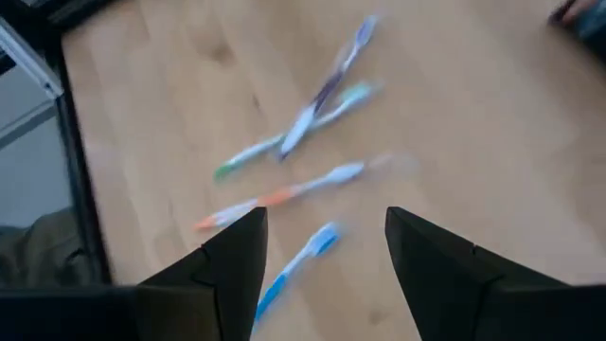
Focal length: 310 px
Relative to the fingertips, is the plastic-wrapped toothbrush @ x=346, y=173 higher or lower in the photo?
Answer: higher
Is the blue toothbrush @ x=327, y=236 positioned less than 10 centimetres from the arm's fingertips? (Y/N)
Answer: N
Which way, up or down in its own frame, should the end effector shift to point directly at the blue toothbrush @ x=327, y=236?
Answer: down
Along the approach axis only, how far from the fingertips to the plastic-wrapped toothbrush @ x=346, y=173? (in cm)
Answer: roughly 17.1 centimetres
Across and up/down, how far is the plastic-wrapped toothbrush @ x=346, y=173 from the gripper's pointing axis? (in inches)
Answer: 1.2 inches right; 2.0 inches down
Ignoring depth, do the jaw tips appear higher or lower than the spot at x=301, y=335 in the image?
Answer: higher
